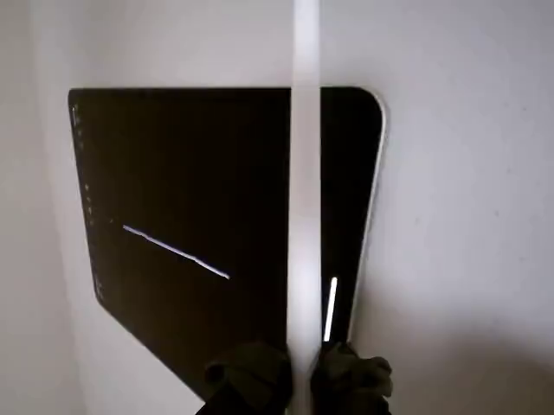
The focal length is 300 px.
Query: distance the surface at (x=20, y=399) and the surface at (x=504, y=294)
Measure in metres. Round it.
Result: 0.60 m.
Query: Length of the straight line joining the surface at (x=378, y=39) and the surface at (x=432, y=126)? Measure in metres. Round it.
Result: 0.04 m.
Query: Estimate the true distance between the surface at (x=499, y=138) and the surface at (x=515, y=215). Measure in metres. Round it.
Result: 0.02 m.
